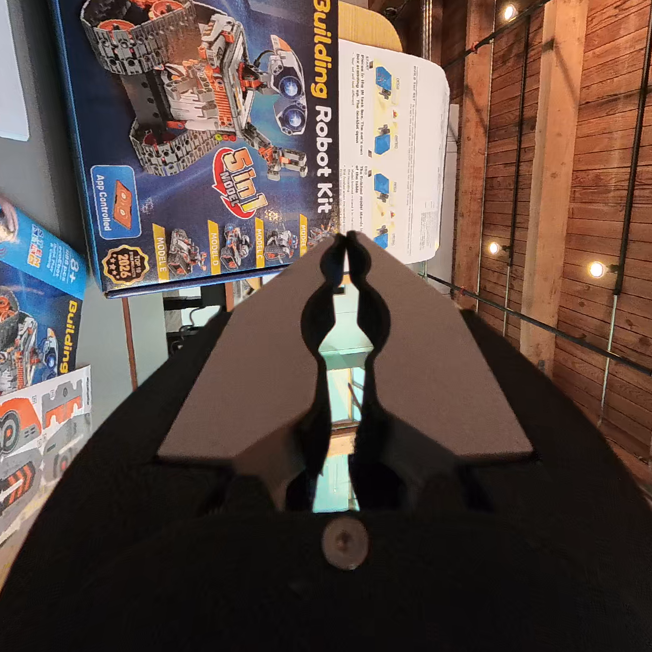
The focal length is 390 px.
The distance between the lens and the surface at 324,149 is 36.4 cm.
From the surface at 650,357 to the blue box @ 198,77 it is 331.4 cm.
In terms of distance to the camera, between the surface at 65,29 and the blue box @ 198,77 the larger belongs to the blue box @ 198,77.
The straight-line distance between the surface at 42,292 and the surface at 65,29 is 16.9 cm.
The camera sees the surface at 25,260 at a depth of 23.6 cm.
The surface at 625,221 sits 254.1 cm from the camera.
The distance separating the surface at 625,221 and the surface at 58,337 is roughly 331.6 cm.
Seen from the camera, the surface at 42,292 lies at a depth of 25.9 cm.
